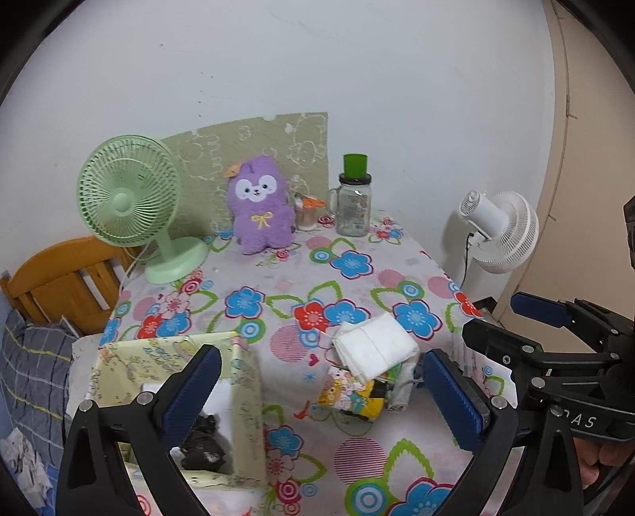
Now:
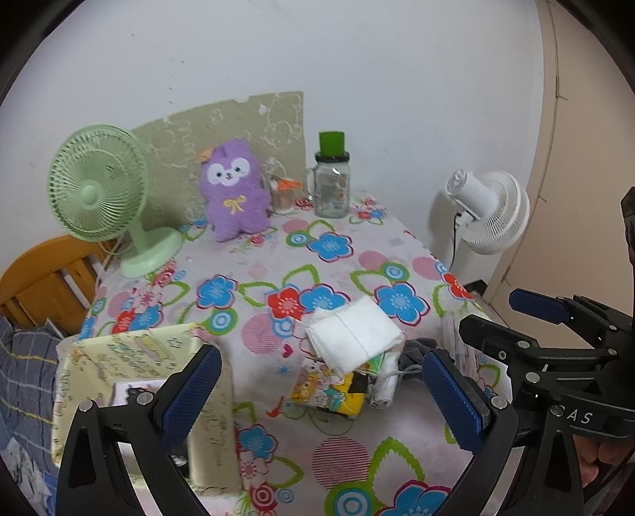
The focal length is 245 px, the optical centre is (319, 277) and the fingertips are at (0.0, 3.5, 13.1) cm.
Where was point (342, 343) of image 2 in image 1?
[365, 354]
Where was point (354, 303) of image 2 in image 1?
[376, 318]
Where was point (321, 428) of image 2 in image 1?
[343, 429]
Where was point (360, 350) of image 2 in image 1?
[382, 360]
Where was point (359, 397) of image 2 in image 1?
[378, 401]
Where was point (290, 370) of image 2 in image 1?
[315, 377]
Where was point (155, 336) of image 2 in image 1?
[194, 342]
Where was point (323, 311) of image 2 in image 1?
[347, 325]
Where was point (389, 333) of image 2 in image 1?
[406, 346]
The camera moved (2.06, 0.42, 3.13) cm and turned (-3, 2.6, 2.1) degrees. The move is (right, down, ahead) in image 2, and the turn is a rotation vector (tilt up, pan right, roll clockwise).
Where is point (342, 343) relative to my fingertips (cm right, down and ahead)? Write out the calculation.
In image 1: (365, 354)
Lens distortion: too large to triangulate
Depth ≈ 24.1 cm
Right of the camera ≈ 2.3 cm
Down from the camera ≈ 6.7 cm
From the fingertips = (right, down, depth) - fingertips = (2.3, 6.7, 24.1) - (0.0, 3.5, 13.1) = (2.3, 3.2, 11.0) cm
Would the fingertips close on that exact spot? no
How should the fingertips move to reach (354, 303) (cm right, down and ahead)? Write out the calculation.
In image 1: (376, 318)
Lens distortion: too large to triangulate
Depth ≈ 27.7 cm
Right of the camera = (x - centre x) · depth / focal length = (354 - 319) · 27.7 / 245 = 4.0 cm
Down from the camera = (y - centre y) · depth / focal length = (303 - 277) · 27.7 / 245 = 2.9 cm
From the fingertips = (right, down, depth) - fingertips = (4.0, 2.9, 27.7) - (0.0, 3.5, 13.1) = (4.0, -0.6, 14.6) cm
Would the fingertips close on that exact spot? no
